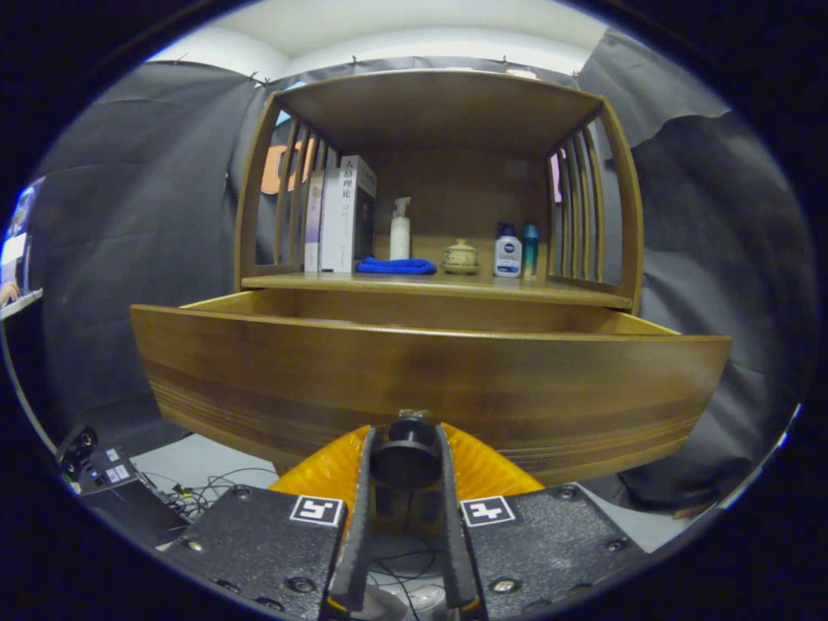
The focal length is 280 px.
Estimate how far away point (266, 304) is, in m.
0.349
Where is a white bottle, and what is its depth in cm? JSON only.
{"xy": [398, 227], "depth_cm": 59.1}
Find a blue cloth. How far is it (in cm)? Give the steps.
Position in the image: (406, 266)
Opposite edges: (359, 264), (436, 267)
Span in the image = √((436 − 359)² + (267 − 264)²) = 77 px
Physical span ≈ 14.5 cm
Distance from the camera = focal length × physical span ÷ span in the image = 280 × 14.5 ÷ 77 = 52.7 cm
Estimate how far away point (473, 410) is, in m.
0.137
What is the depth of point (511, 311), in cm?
39.2
